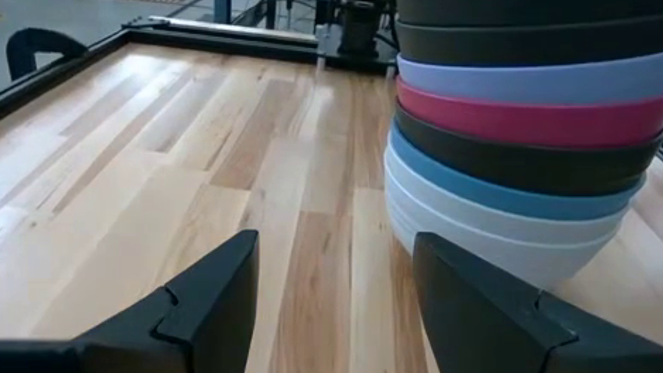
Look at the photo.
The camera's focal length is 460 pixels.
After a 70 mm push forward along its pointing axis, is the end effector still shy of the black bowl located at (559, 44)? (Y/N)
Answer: Y
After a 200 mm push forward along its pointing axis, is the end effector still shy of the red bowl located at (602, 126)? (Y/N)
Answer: N
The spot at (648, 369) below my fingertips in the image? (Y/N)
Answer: Y.
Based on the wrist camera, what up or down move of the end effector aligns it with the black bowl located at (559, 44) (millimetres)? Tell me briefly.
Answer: Estimate: 41 mm up.
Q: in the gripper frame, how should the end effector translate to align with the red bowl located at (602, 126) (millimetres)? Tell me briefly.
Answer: Just 126 mm to the right and 5 mm up.
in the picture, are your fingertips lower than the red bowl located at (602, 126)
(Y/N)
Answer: Y.
